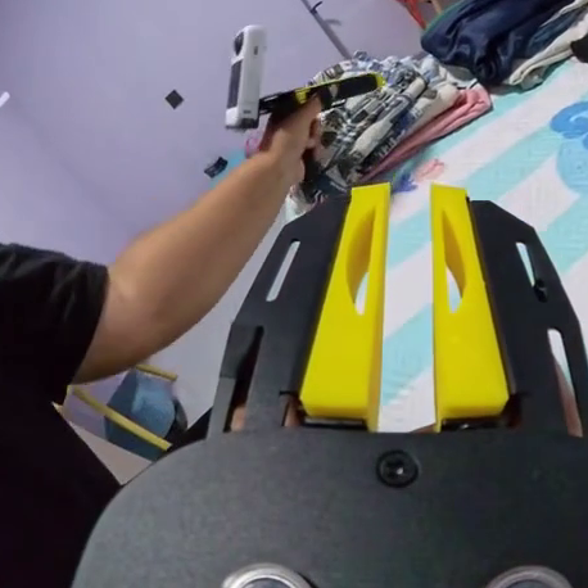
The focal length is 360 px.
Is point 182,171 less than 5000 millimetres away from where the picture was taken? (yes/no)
yes
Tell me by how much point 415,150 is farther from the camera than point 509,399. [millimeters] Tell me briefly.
Close to 454 millimetres.
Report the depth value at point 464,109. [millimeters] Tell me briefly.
About 444 millimetres.
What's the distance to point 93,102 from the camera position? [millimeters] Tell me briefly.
Looks like 2205 millimetres.
